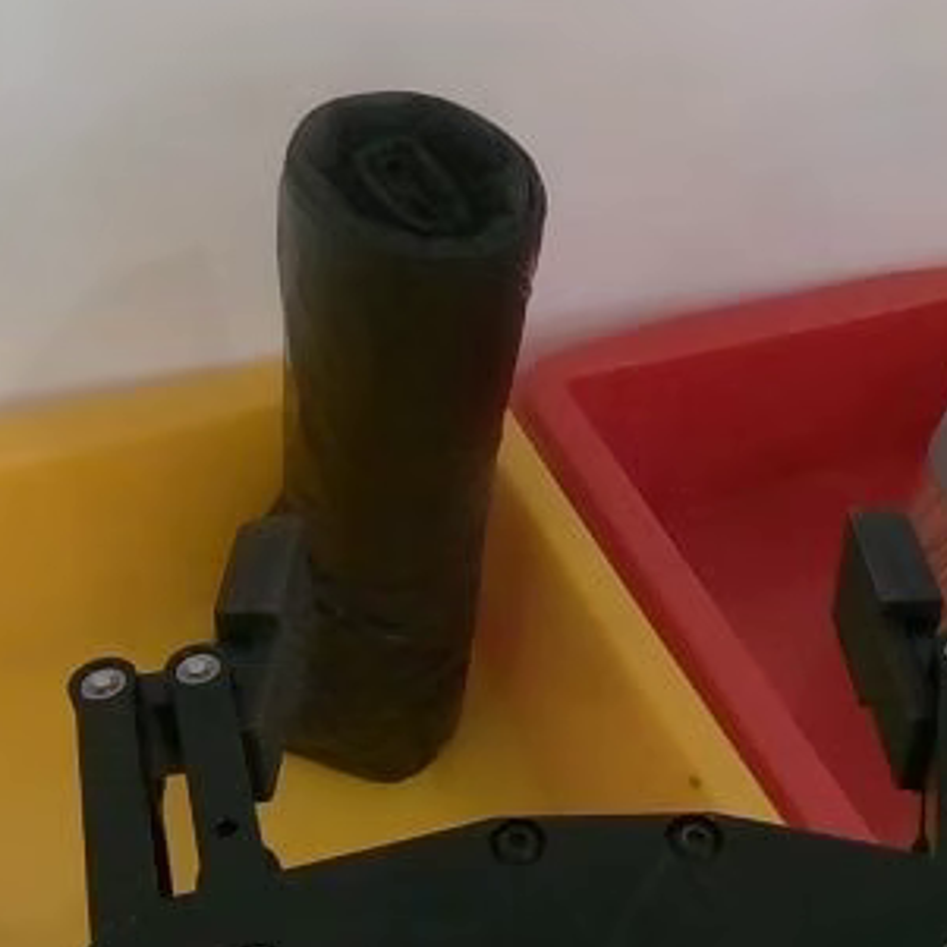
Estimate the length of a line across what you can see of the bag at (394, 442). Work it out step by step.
Real size ≈ 4.1 cm
Endpoints: (283, 426), (495, 457)
Apparent size = sqrt((495 - 283)^2 + (457 - 426)^2) = 214 px
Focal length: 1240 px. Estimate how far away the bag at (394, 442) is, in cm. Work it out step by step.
Depth = focal length * real size / apparent size = 1240 * 4.1 / 214 = 23.8 cm
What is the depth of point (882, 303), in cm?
37.1
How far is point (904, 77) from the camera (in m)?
0.331
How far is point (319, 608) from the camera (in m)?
0.265
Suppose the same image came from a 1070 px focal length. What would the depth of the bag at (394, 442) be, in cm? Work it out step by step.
Depth = focal length * real size / apparent size = 1070 * 4.1 / 214 = 20.5 cm
